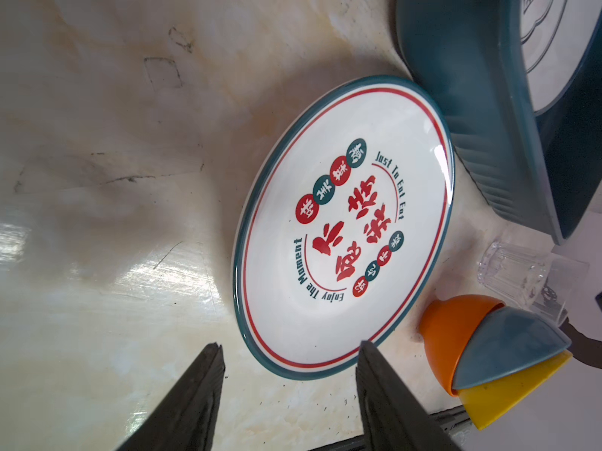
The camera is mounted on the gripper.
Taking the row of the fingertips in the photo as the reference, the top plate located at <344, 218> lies above it.
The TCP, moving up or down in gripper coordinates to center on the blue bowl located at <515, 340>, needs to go 110 millimetres down.
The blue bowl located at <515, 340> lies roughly 253 millimetres from the fingertips.
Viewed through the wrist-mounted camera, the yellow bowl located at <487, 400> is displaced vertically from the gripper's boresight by 156 millimetres down.
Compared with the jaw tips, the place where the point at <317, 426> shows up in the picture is lower.
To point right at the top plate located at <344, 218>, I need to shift 44 millimetres to the right and 5 millimetres up.
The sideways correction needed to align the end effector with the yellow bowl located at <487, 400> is 185 millimetres to the right.
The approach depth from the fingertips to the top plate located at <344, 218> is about 98 millimetres.
